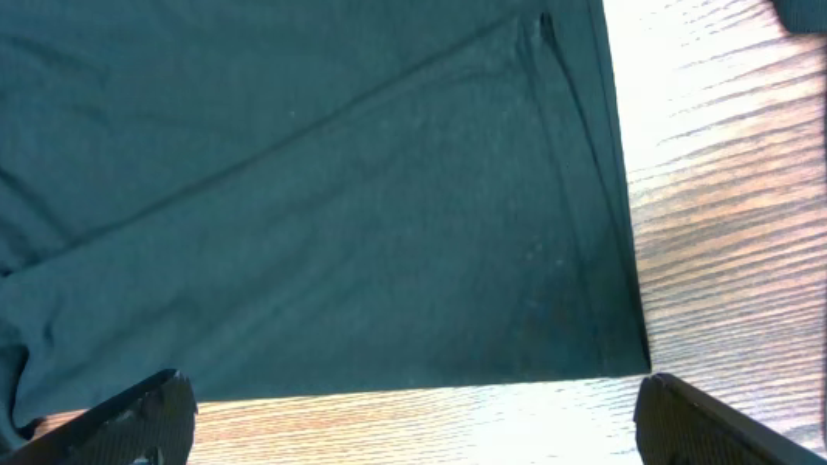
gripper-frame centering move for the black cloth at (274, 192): 8.3 cm left, then 4.0 cm down.
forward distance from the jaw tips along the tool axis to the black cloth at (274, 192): 20.1 cm.
